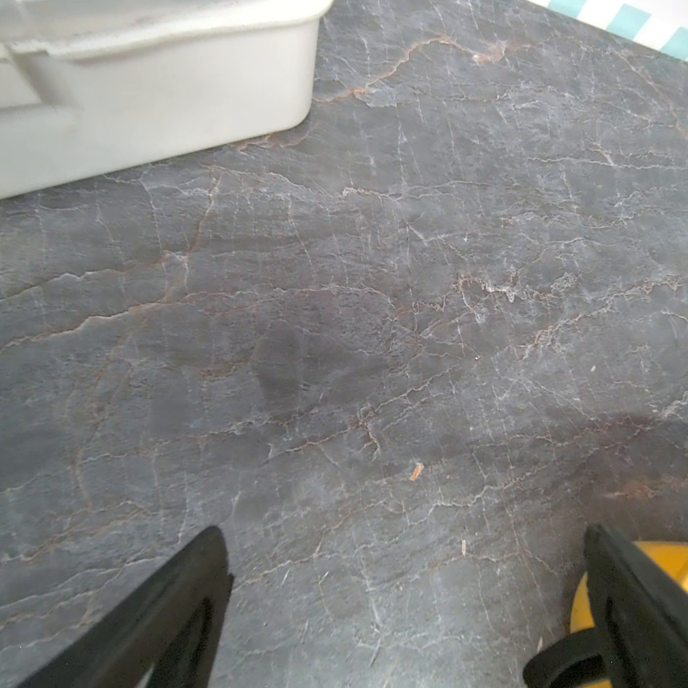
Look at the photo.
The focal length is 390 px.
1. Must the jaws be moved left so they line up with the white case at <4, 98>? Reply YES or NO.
YES.
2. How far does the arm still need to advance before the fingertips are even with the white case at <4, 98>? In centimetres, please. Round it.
8 cm from the fingertips.
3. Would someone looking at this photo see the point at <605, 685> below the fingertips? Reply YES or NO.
YES.
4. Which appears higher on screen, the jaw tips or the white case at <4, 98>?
In the image, the white case at <4, 98> appears higher than the jaw tips.
